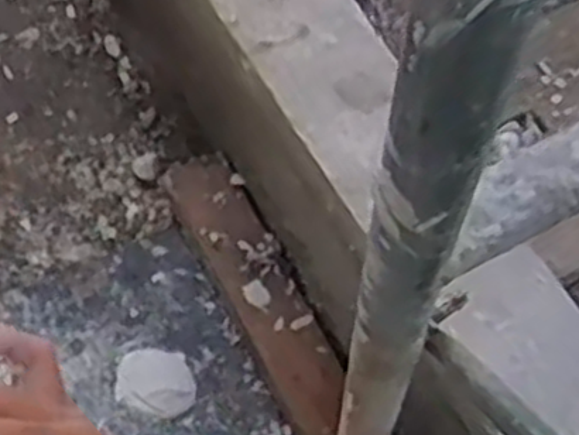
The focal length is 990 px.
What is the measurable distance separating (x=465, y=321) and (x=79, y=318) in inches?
15.59

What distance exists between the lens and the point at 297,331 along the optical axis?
0.944 m

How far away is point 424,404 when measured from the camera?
31.30 inches

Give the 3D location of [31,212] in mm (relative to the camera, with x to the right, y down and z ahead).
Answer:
(-272, -5, 1042)

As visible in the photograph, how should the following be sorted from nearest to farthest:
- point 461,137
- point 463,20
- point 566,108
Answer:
point 463,20
point 461,137
point 566,108

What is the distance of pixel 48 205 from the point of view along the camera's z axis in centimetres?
105.2

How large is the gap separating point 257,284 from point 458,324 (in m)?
0.272

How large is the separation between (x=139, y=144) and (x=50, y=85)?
0.124 metres

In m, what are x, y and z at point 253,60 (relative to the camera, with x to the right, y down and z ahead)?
(-0.031, -0.132, 0.846)

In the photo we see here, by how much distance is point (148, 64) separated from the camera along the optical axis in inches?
43.63

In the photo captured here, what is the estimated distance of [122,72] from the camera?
1.119 meters

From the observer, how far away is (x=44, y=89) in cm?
110.9

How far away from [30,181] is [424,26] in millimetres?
808

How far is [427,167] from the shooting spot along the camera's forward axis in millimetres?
376

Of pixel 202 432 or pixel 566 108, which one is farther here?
pixel 566 108

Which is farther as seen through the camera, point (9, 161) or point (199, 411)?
point (9, 161)

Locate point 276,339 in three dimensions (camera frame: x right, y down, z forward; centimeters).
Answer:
(-1.3, 11.7, 93.6)

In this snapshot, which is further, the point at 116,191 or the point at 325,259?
the point at 116,191

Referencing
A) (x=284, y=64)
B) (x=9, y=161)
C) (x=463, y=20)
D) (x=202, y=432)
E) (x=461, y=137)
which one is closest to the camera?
(x=463, y=20)

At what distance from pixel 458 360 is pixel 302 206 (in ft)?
1.072

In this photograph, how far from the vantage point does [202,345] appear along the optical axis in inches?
37.89

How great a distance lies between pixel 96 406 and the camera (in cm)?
91.4
